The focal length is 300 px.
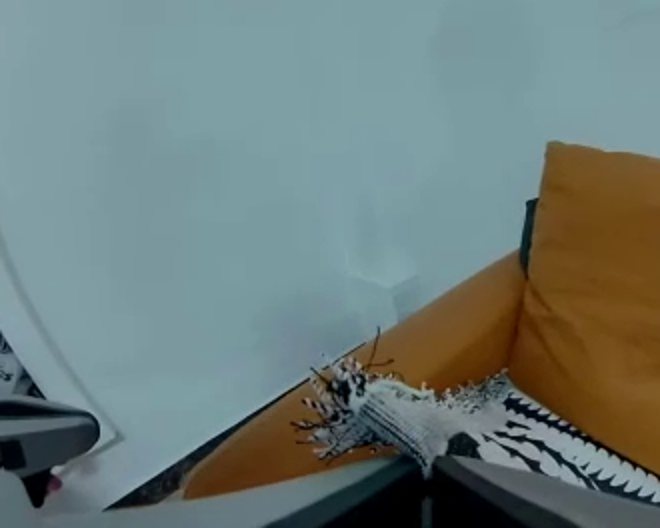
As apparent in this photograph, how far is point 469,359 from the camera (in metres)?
0.343

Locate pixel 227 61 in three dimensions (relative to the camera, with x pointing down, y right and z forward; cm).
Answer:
(-55.6, -31.2, 80.9)

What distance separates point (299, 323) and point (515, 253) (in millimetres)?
749

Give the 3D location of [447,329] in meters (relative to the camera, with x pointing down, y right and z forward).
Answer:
(0.082, 0.146, 0.358)

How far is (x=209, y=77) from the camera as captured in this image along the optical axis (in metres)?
0.801

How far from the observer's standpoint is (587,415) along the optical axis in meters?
0.240

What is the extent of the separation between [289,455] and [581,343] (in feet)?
1.141

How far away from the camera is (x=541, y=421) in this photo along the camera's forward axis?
0.931ft

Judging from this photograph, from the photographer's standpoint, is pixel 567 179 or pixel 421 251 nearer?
pixel 567 179

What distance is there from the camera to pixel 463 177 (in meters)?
0.617

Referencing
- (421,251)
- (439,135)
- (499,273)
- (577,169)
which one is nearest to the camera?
(577,169)

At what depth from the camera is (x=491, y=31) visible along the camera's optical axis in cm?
44.1

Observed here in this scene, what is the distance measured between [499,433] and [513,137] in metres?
0.511

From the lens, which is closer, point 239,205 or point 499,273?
point 499,273

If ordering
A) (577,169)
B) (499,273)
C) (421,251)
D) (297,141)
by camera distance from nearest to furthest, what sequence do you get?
(577,169) → (499,273) → (421,251) → (297,141)

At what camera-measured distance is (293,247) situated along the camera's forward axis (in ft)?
3.284

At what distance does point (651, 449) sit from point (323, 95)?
112.2 cm

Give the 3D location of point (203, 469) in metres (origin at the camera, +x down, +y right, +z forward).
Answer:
(0.195, -0.140, 0.271)

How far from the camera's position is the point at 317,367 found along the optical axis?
1.092m

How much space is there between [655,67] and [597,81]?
92 mm

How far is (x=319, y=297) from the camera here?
3.500 feet

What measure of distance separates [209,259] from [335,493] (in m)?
0.892

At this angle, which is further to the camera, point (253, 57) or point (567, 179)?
point (253, 57)
